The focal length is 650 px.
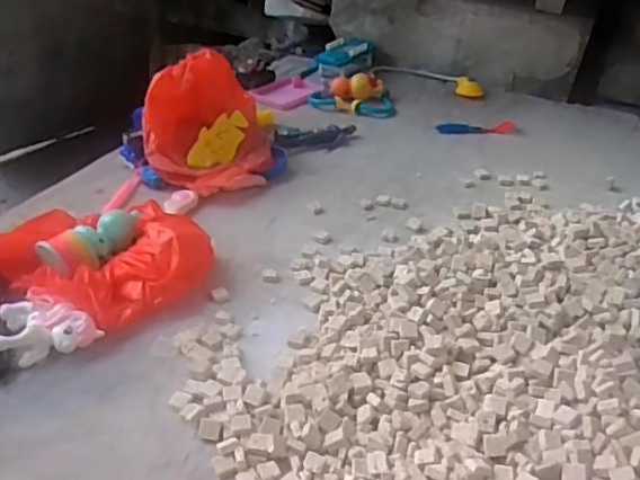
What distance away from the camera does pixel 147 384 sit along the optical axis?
0.570m

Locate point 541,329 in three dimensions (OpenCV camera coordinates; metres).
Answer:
(0.192, 0.078, 0.565)

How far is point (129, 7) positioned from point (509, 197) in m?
1.143

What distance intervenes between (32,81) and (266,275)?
47.31 inches

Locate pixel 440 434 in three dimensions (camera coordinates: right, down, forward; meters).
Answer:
(0.092, 0.150, 0.501)

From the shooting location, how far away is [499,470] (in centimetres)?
45.9

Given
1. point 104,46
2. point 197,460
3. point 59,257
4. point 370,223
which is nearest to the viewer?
point 197,460

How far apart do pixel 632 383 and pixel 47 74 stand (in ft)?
5.005

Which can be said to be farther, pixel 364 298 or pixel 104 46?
pixel 104 46

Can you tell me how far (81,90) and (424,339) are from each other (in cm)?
148.1

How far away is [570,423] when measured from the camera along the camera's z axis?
1.534ft

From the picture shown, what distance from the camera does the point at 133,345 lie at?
2.017ft

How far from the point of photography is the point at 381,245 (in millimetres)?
741

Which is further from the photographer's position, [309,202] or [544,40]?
[544,40]

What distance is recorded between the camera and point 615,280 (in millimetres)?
596

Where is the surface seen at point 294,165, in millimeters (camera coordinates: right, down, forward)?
(-35, -103, 897)

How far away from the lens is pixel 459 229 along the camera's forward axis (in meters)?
0.765

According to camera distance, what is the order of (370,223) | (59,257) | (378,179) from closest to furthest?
(59,257)
(370,223)
(378,179)

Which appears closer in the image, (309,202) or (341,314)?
(341,314)

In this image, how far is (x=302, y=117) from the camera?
104.1 cm

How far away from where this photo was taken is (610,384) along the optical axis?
481 mm

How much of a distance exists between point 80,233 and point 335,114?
1.618 feet

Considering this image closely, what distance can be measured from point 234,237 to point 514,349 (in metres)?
0.347
